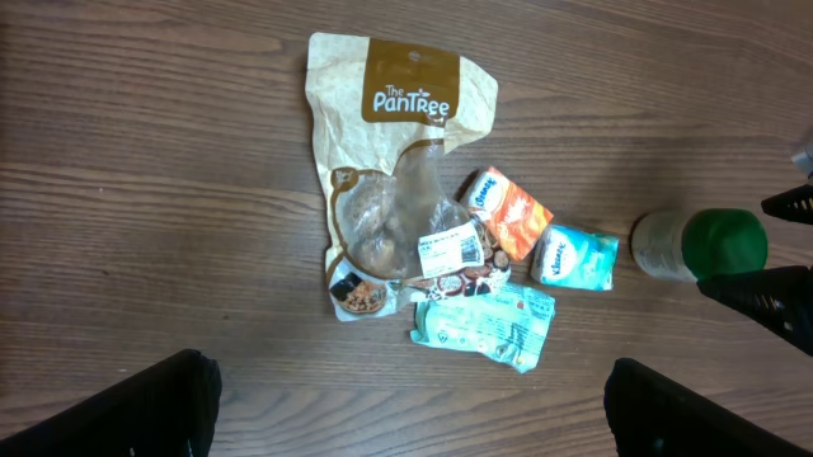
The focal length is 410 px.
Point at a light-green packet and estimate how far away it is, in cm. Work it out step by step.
Pixel: (492, 324)
Edges: (427, 302), (545, 335)
Apparent span = √((545 − 427)² + (335 − 302)²) = 123 px
True span ≈ 10.5 cm
Depth = focal length × true span ÷ apparent span = 410 × 10.5 ÷ 123 = 35.0 cm
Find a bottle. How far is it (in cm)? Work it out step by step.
Pixel: (692, 246)
Edges: (698, 212), (700, 278)
Apparent span = √((700 − 698)² + (278 − 212)²) = 66 px
True span ≈ 5.7 cm
Depth = focal length × true span ÷ apparent span = 410 × 5.7 ÷ 66 = 35.4 cm
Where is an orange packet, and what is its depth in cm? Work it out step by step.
Pixel: (515, 217)
Edges: (471, 187), (536, 240)
Apparent span = √((536 − 471)² + (240 − 187)²) = 84 px
True span ≈ 7.5 cm
Depth = focal length × true span ÷ apparent span = 410 × 7.5 ÷ 84 = 36.6 cm
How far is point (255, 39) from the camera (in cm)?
32.8
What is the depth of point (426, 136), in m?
0.29
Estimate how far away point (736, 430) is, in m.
0.06
